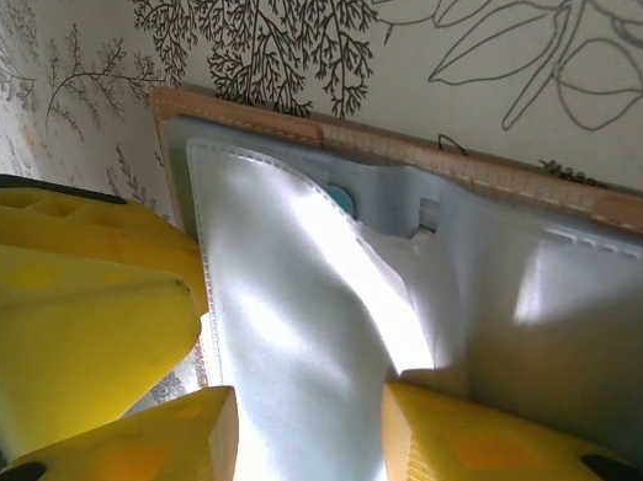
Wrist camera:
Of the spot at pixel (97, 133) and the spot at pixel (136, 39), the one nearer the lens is the spot at pixel (136, 39).
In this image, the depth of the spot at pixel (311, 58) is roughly 3.3 in.
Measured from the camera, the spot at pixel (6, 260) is 3.5 in away.
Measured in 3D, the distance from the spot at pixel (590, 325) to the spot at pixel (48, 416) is 3.3 in.
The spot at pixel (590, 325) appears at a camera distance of 2.5 in.
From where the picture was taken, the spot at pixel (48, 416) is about 3.2 in away.
